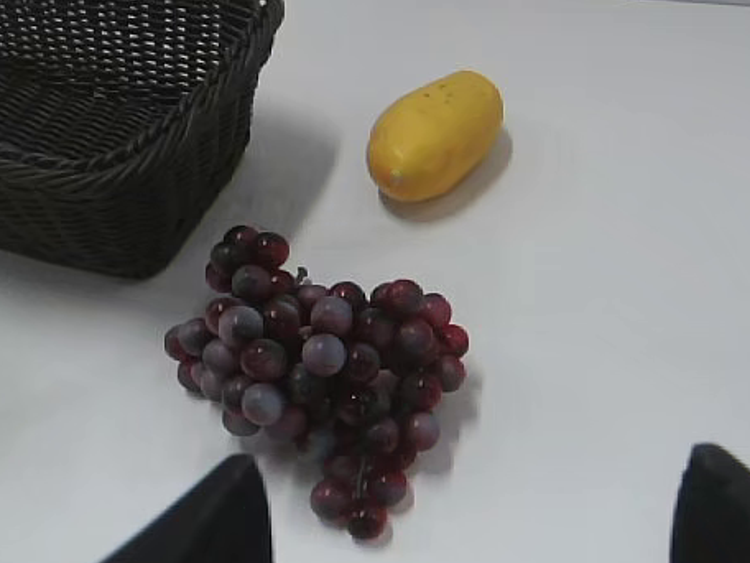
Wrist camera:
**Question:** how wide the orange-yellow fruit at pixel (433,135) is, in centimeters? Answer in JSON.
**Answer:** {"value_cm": 6.2}

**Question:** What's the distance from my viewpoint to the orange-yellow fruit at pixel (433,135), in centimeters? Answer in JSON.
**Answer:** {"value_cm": 47.4}

